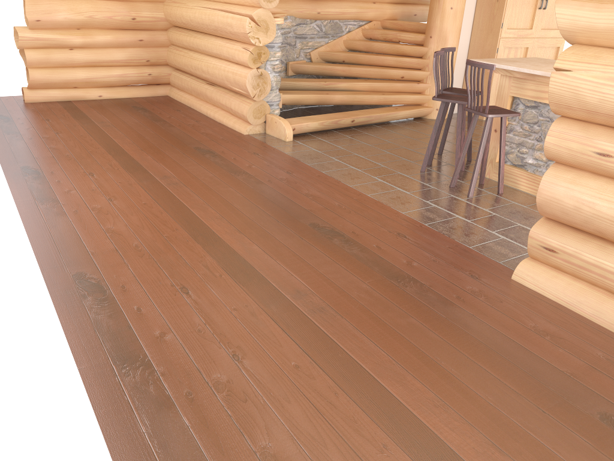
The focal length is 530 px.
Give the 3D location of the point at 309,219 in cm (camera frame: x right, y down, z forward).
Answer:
(2, -9, 474)

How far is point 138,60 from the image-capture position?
30.1 feet

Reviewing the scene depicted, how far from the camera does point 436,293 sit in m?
3.67

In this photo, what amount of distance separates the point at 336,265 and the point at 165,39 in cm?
691

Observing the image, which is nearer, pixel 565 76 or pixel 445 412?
pixel 445 412

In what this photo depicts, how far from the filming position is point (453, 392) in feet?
9.05

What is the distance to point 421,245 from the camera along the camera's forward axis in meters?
4.37

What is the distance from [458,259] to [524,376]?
138 cm

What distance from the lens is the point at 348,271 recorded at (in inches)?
153

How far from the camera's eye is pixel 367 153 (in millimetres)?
6774

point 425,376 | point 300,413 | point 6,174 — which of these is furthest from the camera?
point 6,174

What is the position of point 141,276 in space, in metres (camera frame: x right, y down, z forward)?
(-1.15, 0.32, 3.68)

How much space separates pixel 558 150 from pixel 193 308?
260cm

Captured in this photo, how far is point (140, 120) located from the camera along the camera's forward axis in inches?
307

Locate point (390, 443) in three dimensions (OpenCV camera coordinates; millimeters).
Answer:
(381, 971, 2422)

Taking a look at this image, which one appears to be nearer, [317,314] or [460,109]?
[317,314]

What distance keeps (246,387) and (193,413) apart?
30cm

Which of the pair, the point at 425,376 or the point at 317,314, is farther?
the point at 317,314

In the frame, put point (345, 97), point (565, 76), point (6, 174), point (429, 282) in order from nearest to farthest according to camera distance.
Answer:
point (565, 76)
point (429, 282)
point (6, 174)
point (345, 97)

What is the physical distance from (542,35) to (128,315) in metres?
8.59

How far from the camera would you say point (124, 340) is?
9.90ft

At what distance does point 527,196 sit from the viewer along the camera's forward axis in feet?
18.3

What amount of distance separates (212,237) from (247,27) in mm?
3565
